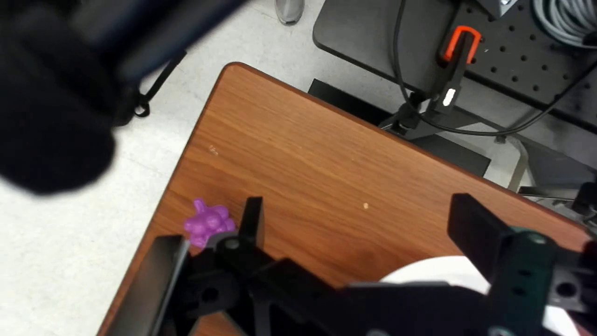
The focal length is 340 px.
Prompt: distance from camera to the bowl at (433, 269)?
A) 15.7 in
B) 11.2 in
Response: B

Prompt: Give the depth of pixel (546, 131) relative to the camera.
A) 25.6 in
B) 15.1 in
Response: B

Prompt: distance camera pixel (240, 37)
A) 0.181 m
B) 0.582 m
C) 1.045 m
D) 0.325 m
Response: C

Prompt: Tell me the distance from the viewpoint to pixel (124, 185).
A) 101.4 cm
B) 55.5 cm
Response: A

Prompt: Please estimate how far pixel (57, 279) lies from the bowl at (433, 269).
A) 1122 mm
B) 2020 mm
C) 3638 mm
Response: A

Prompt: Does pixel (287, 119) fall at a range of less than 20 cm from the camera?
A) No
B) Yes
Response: A

